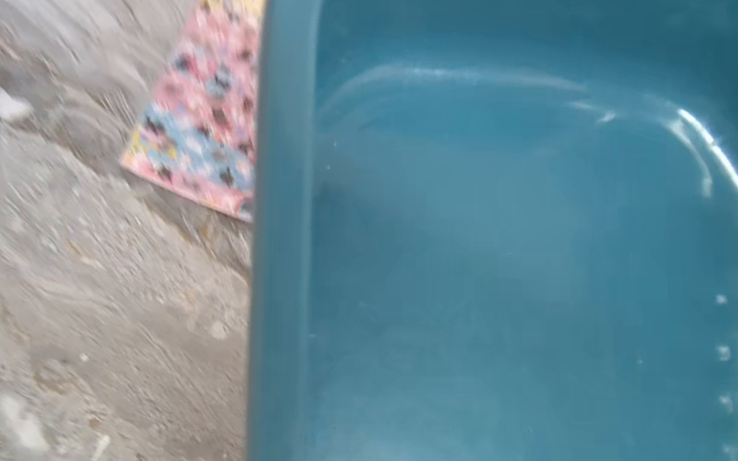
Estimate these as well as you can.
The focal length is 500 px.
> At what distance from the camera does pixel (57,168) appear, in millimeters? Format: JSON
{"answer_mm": 275}
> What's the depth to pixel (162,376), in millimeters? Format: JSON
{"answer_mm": 253}
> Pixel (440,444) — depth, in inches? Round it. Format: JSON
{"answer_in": 5}
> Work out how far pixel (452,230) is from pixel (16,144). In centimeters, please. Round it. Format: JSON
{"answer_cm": 27}
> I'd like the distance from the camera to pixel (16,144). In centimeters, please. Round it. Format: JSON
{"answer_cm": 27}
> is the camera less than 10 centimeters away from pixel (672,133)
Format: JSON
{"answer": false}
